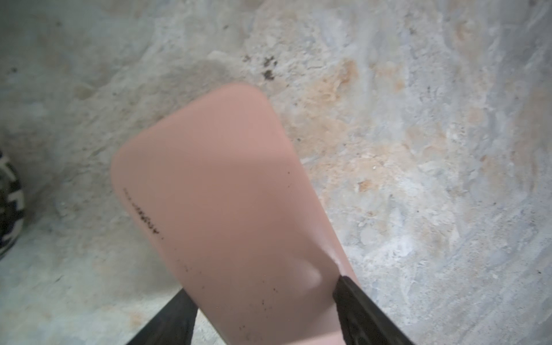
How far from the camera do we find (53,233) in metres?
0.09

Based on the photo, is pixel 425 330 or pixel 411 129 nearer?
pixel 411 129

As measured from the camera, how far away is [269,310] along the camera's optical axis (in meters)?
0.08

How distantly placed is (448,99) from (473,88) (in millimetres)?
18

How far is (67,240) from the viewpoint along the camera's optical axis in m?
0.10

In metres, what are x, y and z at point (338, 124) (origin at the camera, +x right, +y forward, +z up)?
(0.041, 0.111, 0.031)

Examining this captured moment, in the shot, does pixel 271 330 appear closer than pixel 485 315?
Yes

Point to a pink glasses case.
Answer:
(214, 191)

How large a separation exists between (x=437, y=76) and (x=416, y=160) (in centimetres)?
4.8

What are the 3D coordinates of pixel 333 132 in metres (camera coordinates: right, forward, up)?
(0.038, 0.111, 0.026)

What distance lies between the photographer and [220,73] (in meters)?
0.10

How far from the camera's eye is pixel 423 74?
0.378ft

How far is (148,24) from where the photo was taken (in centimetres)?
8.8

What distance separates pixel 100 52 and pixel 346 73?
0.395ft

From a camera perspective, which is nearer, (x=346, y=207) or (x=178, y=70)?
(x=178, y=70)

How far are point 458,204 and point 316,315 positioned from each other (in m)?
0.13

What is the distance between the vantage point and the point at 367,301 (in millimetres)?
70

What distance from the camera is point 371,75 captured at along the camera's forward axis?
110 mm
